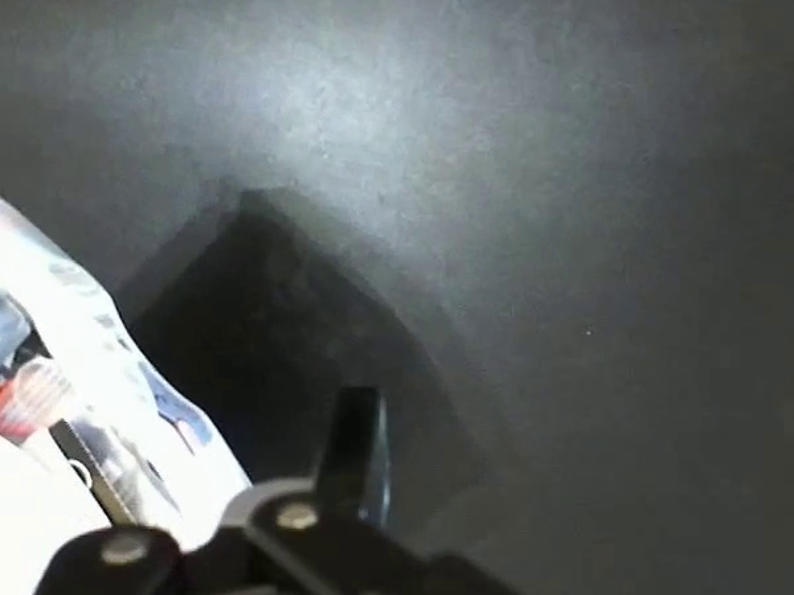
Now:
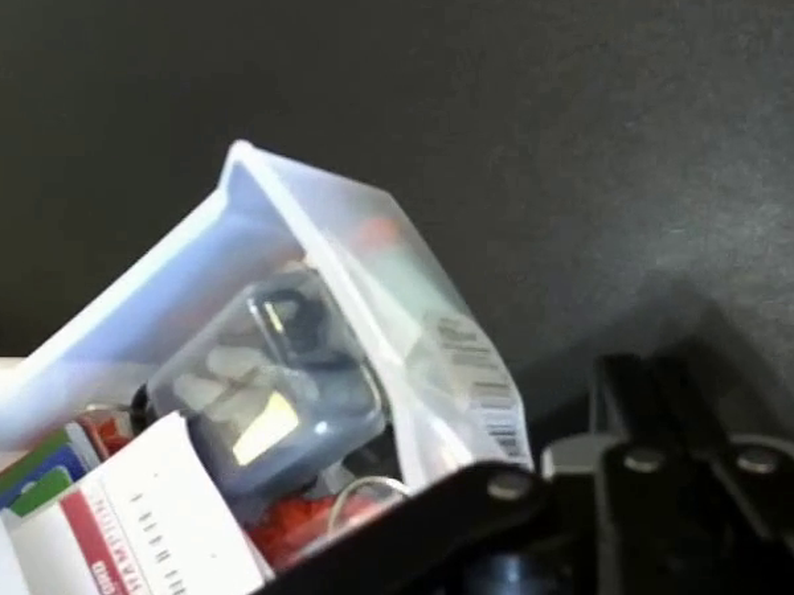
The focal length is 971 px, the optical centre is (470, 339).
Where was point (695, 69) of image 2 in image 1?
[107, 116]
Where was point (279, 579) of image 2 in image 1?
on the gripper
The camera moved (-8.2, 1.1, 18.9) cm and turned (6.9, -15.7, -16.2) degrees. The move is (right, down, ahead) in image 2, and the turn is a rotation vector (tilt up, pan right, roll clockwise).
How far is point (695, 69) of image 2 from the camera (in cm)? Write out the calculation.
In image 1: (107, 116)
Lens distortion: small
Corrected for the turn = (107, 116) rotated by (-6.9, 15.7, 16.2) degrees = (444, 195)
Shift in x = 444 - 695 = -251 px
Pixels from centre = 444 - 470 = -26 px
Depth = (focal length · move right - pixels from centre · move ahead) / shift = (971 · (-8.2) - (-26) · 18.9) / (-251) = (-7962.2 - (-491.4)) / (-251) = -7470.8 / (-251) = 29.8 cm
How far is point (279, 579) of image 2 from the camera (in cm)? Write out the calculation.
In image 1: it moves with the camera, so can't triangulate
Depth by eye ≈ 10.5 cm
